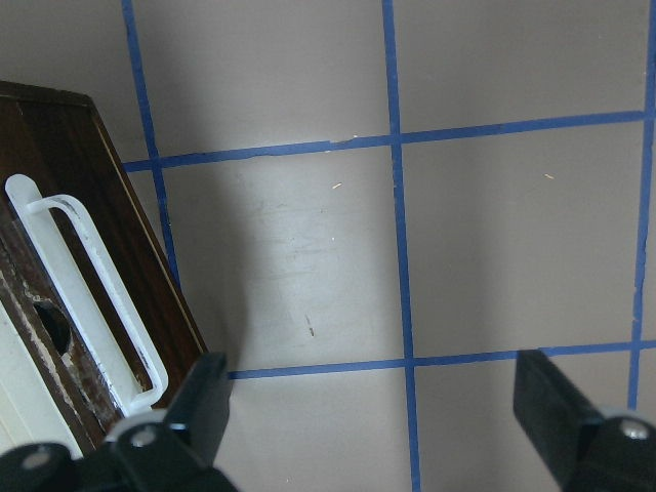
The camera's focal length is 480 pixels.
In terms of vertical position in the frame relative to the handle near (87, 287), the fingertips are further down.
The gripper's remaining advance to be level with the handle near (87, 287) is 7 inches.
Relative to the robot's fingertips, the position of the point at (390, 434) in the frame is lower.
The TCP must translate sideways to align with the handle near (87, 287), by 8 inches left.
